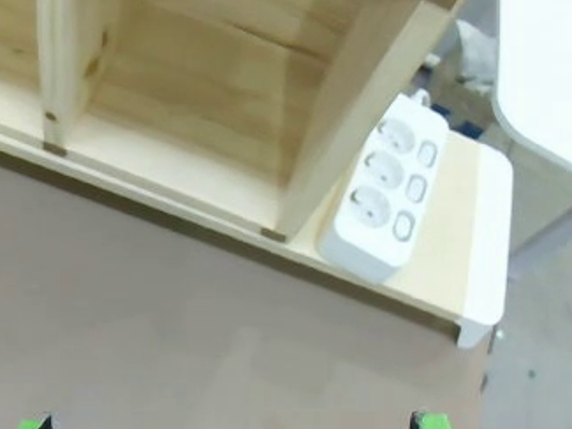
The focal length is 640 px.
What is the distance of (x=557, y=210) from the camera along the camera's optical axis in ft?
6.219

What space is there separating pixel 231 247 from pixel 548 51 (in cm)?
60.3

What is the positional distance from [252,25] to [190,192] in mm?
180

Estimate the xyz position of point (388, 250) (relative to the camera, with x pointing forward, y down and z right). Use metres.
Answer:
(0.499, 0.028, 0.081)

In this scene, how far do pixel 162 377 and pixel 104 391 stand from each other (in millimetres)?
48

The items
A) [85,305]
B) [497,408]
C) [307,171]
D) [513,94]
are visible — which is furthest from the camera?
[497,408]

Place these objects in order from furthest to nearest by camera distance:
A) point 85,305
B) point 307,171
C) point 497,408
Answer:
point 497,408 → point 85,305 → point 307,171

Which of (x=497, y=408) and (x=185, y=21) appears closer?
(x=185, y=21)

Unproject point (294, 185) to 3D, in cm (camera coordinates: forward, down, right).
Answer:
(48.4, -2.2, 0.7)

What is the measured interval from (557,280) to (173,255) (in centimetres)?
168.3

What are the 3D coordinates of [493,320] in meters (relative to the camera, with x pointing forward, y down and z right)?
(0.546, 0.092, 0.186)

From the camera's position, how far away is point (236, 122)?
539 mm

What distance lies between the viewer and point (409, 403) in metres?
0.544

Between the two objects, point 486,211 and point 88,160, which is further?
point 486,211

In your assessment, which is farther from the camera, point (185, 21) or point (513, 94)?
point (513, 94)

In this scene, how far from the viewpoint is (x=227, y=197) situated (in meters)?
0.498

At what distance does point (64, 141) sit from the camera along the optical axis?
1.544 ft

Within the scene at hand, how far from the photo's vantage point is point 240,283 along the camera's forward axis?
1.773ft

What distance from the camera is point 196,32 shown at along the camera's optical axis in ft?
1.863

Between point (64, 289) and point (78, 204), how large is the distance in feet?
0.256

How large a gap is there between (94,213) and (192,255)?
9.2 cm

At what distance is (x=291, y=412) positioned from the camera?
0.509m

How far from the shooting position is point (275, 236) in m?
0.499
